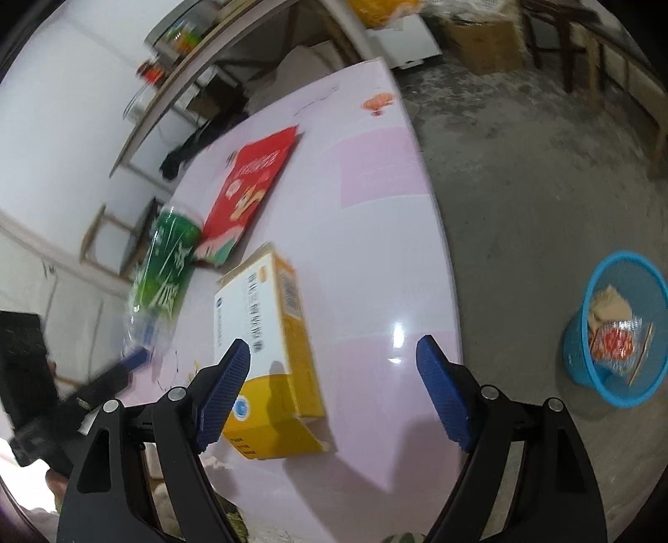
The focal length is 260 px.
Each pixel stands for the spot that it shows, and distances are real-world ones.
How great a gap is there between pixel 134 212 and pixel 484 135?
1883 mm

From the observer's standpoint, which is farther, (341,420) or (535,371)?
(535,371)

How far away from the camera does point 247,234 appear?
269mm

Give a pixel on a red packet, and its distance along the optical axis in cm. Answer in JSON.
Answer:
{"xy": [251, 188], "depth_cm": 29.5}

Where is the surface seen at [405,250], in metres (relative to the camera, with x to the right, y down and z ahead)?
(0.049, -0.017, 0.163)

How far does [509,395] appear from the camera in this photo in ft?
1.361

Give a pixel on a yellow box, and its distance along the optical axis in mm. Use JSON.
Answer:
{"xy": [267, 343], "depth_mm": 144}

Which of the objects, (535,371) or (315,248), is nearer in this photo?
(315,248)

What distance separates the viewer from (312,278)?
0.636ft

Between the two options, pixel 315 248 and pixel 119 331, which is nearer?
pixel 315 248

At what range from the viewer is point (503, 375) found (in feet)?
1.450

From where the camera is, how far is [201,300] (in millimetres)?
274

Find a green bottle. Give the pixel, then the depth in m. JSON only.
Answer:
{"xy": [167, 267], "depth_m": 0.271}

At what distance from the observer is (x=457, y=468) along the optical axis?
94mm

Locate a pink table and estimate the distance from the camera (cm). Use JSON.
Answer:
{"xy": [376, 234], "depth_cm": 17.9}

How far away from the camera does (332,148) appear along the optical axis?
0.253 metres

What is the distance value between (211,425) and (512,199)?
77.6 cm

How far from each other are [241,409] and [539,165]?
89.2cm

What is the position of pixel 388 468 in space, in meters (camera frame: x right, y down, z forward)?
(0.032, 0.107, 0.111)

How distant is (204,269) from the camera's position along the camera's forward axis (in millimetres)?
297

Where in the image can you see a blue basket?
[585, 347]

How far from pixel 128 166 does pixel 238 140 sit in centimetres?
87.9
